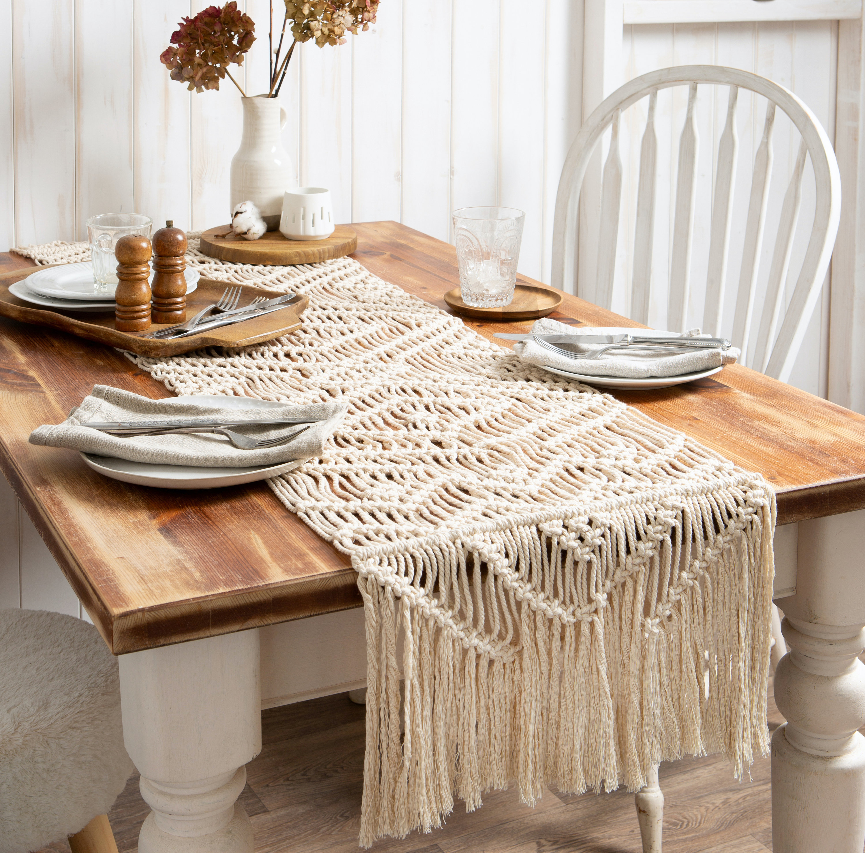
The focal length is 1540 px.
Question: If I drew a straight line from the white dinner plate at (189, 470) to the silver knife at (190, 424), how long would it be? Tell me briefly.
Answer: ~0.06 meters

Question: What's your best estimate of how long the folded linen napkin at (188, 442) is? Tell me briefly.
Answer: I make the folded linen napkin at (188, 442) about 0.26 meters.

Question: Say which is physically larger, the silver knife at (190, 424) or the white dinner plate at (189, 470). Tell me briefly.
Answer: Looks like the silver knife.

